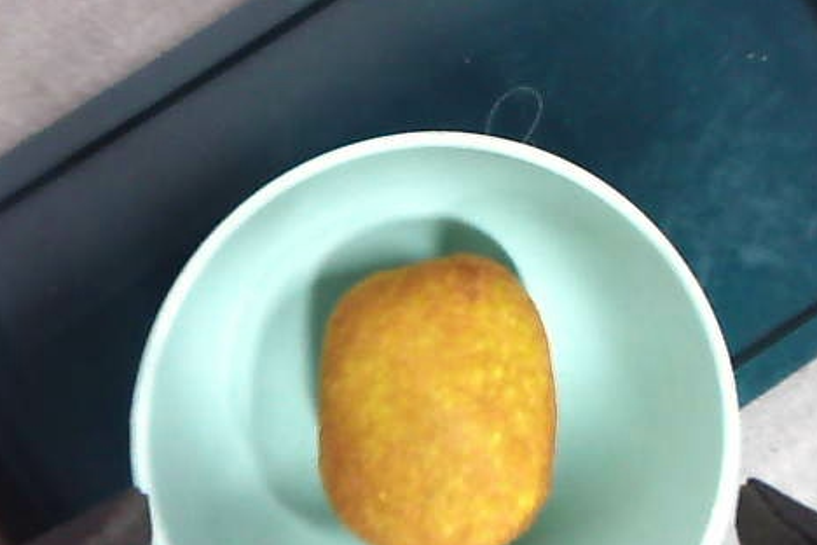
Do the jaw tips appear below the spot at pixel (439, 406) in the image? Yes.
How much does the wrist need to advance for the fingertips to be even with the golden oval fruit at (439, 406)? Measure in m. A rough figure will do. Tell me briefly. Estimated 0.05 metres.
